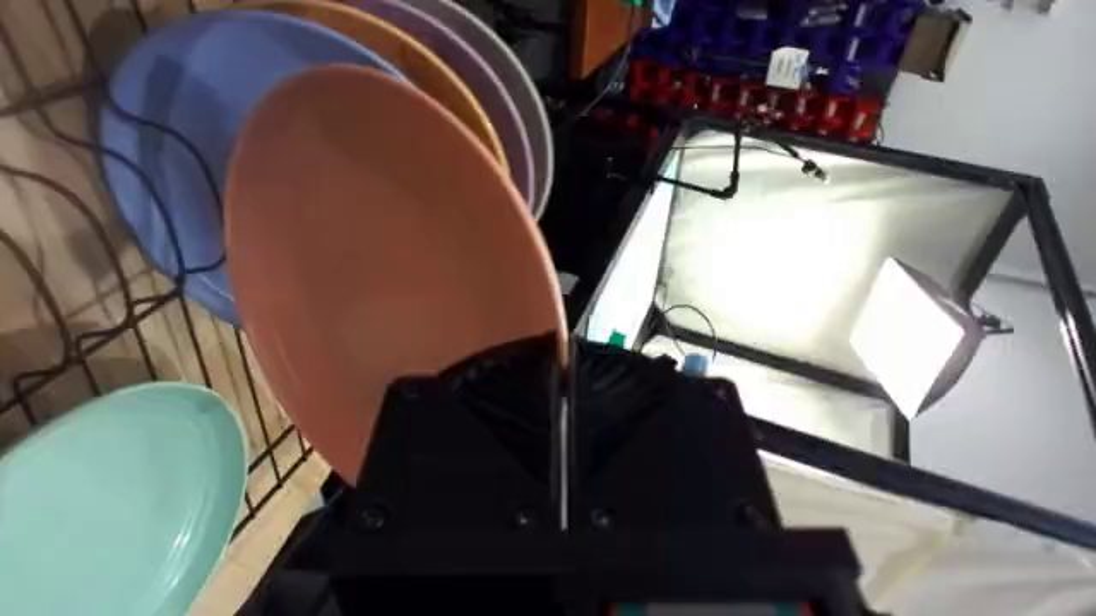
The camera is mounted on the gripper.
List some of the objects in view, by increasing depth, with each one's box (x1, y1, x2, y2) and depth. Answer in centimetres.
- blue plate: [99, 10, 402, 325], 26.5 cm
- yellow plate: [235, 0, 509, 171], 26.5 cm
- purple plate: [351, 0, 538, 214], 29.1 cm
- black wire dish rack: [0, 0, 312, 537], 29.7 cm
- mint green plate: [0, 383, 247, 616], 32.8 cm
- white softbox light: [849, 258, 981, 419], 232.0 cm
- cardboard box: [899, 9, 973, 82], 335.3 cm

